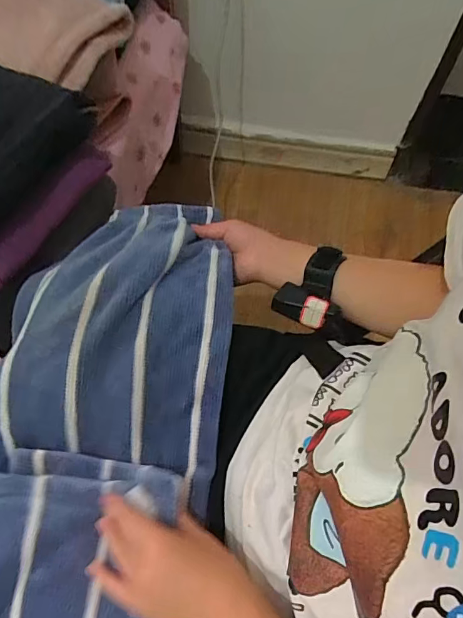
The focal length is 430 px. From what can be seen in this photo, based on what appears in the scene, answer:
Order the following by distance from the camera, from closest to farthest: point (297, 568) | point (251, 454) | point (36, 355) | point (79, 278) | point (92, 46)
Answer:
point (297, 568) → point (251, 454) → point (36, 355) → point (79, 278) → point (92, 46)

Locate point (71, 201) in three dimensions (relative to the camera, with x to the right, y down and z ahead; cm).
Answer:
(-21.9, -13.2, 62.3)

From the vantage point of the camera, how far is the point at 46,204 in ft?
1.968

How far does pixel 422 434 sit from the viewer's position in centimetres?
21.4

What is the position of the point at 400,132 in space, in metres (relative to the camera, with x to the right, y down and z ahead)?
(0.437, -0.430, 1.314)

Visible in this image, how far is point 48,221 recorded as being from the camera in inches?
23.89

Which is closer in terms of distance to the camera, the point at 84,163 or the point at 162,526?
the point at 162,526

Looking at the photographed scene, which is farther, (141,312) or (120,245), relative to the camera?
(120,245)

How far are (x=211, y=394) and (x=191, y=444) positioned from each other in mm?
56

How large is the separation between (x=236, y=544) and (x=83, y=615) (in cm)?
14.7

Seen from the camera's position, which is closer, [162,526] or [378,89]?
[162,526]

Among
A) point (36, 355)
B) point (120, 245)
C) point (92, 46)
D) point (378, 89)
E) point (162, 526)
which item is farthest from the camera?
point (378, 89)

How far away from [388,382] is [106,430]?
28.7 cm

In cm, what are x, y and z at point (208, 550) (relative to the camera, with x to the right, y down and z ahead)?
(-1.9, 19.6, 31.5)

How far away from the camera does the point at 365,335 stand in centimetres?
48.5

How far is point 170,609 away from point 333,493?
17.1 cm

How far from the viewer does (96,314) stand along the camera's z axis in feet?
1.493

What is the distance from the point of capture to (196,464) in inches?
16.06

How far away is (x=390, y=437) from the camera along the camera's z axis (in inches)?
8.90

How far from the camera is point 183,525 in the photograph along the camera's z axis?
13.20 inches

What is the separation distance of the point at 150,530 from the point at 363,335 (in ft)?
0.996

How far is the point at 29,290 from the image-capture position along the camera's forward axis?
0.509 m

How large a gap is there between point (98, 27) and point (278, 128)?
0.660 meters
